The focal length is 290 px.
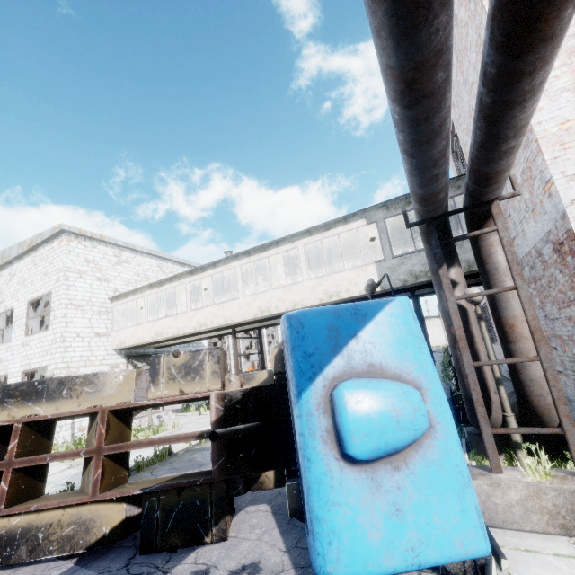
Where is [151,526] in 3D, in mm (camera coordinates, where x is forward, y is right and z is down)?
(4629, -2191, 3855)

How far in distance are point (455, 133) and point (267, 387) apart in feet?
43.8

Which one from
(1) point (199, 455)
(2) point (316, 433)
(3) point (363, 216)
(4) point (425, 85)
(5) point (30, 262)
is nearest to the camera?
(4) point (425, 85)

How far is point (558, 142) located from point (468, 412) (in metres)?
5.10

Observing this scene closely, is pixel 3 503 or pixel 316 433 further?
pixel 3 503

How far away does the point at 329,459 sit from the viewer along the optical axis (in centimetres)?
306

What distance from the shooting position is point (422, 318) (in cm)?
1180

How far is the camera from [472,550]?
9.09 feet

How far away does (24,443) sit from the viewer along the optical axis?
5082 mm

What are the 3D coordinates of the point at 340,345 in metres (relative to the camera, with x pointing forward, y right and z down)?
(3.53, 0.66, 0.71)

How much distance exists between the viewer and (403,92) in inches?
102

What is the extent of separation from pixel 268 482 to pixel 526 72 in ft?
20.4

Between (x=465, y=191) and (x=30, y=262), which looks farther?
(x=30, y=262)

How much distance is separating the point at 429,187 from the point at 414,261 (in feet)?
19.1

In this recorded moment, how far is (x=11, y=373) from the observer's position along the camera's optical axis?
16.5 m

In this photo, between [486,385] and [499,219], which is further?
[486,385]

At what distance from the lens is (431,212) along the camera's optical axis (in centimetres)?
504

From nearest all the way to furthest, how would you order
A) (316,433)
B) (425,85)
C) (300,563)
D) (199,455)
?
1. (425,85)
2. (316,433)
3. (300,563)
4. (199,455)

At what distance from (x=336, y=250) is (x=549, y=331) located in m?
9.10

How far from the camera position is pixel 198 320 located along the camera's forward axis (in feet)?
45.3

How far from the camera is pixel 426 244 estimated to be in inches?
239

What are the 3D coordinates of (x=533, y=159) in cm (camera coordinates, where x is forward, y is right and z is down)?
(548, 469, -244)

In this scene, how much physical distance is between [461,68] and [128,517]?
44.8ft
